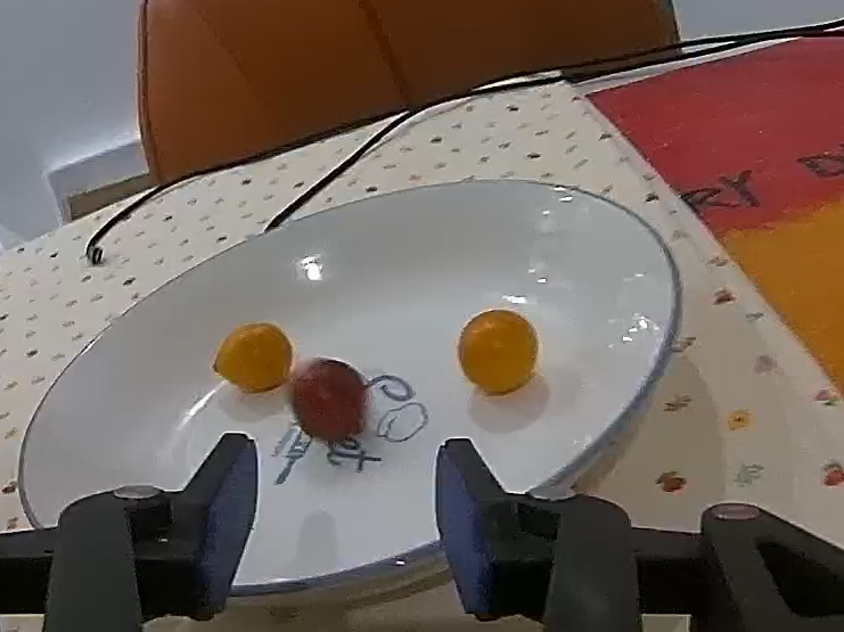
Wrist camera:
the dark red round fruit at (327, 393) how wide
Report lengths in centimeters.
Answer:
Approximately 2.2 cm.
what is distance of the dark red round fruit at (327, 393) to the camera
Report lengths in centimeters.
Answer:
The dark red round fruit at (327, 393) sits about 24.9 cm away.
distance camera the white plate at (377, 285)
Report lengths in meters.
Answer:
Roughly 0.327 m from the viewpoint.
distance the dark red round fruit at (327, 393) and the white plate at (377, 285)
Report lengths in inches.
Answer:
Roughly 3.4 in in a straight line.
